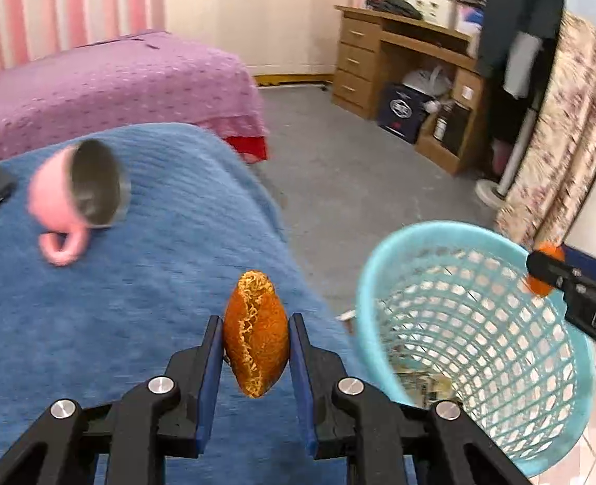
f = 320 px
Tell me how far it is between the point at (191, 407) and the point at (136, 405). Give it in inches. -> 0.5 inches or so.
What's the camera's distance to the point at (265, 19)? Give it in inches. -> The depth is 80.4 inches.
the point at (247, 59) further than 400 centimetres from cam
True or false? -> false
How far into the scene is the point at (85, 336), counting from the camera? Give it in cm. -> About 16.8 centimetres from the camera.
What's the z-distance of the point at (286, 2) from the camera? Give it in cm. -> That's 202.0 centimetres.
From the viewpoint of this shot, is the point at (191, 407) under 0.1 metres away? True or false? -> true
